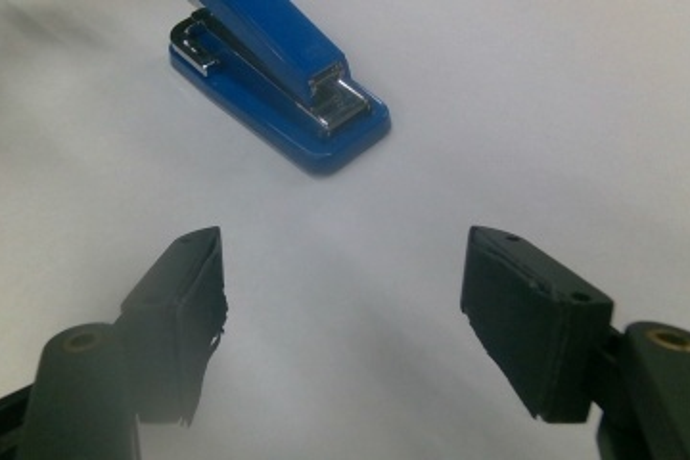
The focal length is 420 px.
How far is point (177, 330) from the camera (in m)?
0.068
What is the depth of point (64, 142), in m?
0.209
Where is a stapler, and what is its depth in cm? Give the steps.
Location: (252, 52)
Endpoints: (245, 122), (318, 31)
Apparent size = √((318 − 245)² + (122 − 31)²) = 117 px
Real size ≈ 5.3 cm
Distance = focal length × real size / apparent size = 420 × 5.3 / 117 = 19.0 cm
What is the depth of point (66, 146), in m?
0.208
